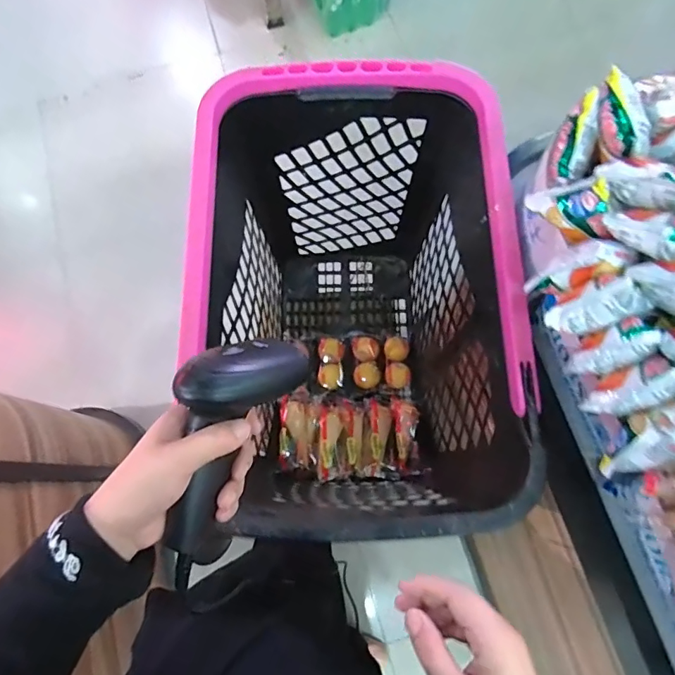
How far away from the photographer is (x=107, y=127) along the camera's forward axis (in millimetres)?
1511

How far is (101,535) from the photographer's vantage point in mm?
283

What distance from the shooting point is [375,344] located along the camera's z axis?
964 mm

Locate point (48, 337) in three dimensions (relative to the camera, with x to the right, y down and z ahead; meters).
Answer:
(-0.872, 0.001, 1.456)

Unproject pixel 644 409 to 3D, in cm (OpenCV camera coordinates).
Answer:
(25.9, 6.1, 40.7)

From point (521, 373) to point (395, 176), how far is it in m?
0.439

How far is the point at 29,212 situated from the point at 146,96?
52.7cm

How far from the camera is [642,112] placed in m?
0.444

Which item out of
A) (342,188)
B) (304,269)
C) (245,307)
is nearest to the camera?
(245,307)

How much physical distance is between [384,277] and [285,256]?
0.213 m

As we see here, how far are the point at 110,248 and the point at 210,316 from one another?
1.221 m

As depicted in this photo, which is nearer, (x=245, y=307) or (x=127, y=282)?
(x=245, y=307)

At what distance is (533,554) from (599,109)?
63.5 centimetres

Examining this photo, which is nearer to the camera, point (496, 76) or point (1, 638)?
point (1, 638)

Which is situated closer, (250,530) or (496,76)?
(250,530)

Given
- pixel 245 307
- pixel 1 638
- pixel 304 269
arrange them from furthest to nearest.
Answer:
pixel 304 269 → pixel 245 307 → pixel 1 638

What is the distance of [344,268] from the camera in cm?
103.1

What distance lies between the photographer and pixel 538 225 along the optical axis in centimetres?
52.3

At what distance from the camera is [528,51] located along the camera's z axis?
1523 millimetres

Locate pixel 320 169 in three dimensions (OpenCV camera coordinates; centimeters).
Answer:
(-2.7, -27.3, 78.5)

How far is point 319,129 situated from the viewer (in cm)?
70.7

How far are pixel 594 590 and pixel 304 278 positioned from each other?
0.715m

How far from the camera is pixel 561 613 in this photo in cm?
70.8
